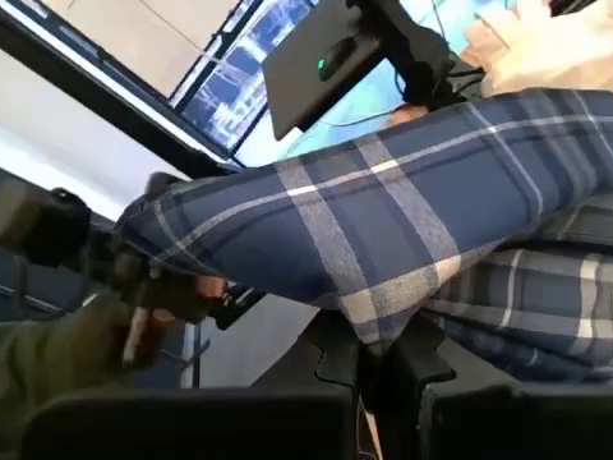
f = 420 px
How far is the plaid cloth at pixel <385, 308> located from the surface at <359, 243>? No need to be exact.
14 mm.

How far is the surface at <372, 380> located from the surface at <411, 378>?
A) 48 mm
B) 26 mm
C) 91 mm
B)

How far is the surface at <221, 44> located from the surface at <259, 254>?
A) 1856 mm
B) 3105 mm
B)

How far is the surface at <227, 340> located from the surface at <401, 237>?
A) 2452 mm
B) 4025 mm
A)

